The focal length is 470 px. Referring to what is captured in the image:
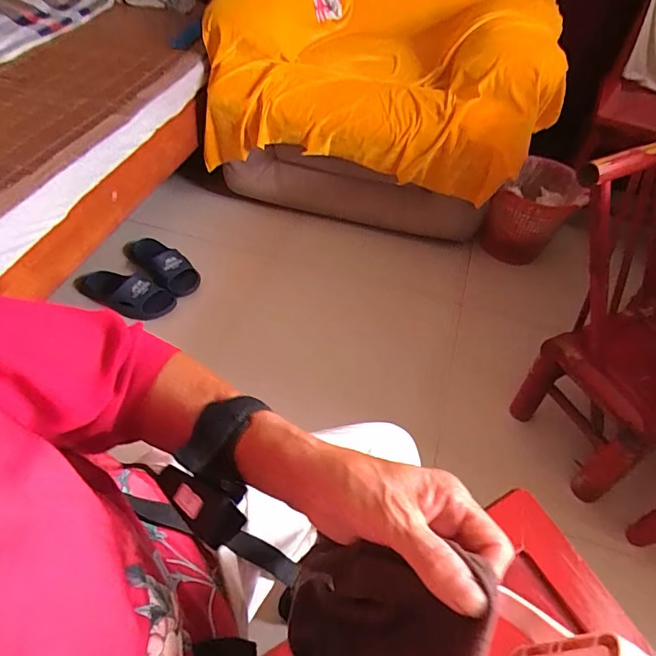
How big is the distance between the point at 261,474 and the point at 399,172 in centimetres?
127.4

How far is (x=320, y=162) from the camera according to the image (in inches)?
57.92

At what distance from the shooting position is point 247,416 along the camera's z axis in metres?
0.33

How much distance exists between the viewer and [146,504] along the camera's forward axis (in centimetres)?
41.2

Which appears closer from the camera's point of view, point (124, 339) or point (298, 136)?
point (124, 339)

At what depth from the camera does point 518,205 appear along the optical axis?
4.623 ft

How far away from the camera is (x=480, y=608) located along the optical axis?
232 millimetres

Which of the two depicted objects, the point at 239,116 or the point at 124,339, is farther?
the point at 239,116

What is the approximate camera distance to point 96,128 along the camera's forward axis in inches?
46.93

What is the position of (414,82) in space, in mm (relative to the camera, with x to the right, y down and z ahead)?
(258, -736, 1399)

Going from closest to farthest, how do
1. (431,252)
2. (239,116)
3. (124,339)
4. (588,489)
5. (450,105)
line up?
(124,339), (588,489), (450,105), (239,116), (431,252)

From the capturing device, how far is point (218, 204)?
1748mm

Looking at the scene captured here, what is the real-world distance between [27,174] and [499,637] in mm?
1189

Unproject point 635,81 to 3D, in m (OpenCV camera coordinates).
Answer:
(1.067, -0.854, 1.619)

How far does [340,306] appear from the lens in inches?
61.39

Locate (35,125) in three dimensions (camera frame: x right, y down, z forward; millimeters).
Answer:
(-741, -514, 1183)

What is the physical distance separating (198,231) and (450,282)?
0.91 m

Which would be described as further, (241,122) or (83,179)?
(241,122)

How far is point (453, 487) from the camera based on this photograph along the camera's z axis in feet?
0.93

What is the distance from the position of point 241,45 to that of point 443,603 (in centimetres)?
165.2

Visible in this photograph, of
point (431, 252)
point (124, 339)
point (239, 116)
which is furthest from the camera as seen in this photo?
point (431, 252)

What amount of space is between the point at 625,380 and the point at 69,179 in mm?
1290

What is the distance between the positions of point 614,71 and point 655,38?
0.442 feet
